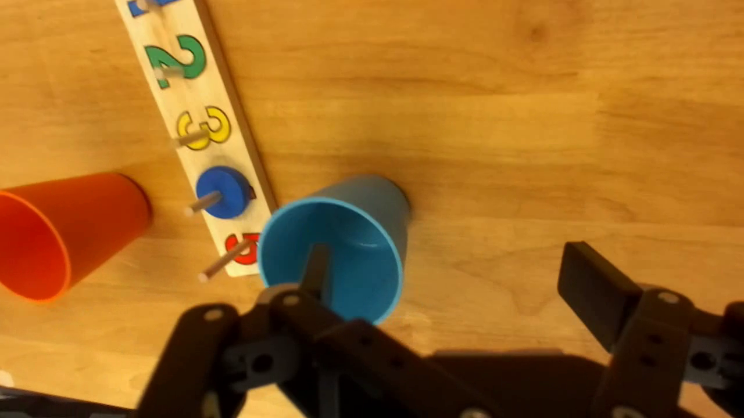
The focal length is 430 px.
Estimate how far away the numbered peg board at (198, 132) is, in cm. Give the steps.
True span: about 4.8 cm
Edge pixels: (173, 141), (244, 116)
Span in the image = sqrt((244 - 173)^2 + (141 - 116)^2) = 75 px
Depth = focal length * true span / span in the image = 430 * 4.8 / 75 = 27.5 cm
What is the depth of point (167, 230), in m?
0.341
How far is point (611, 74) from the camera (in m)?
0.229
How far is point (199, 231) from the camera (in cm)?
33.4
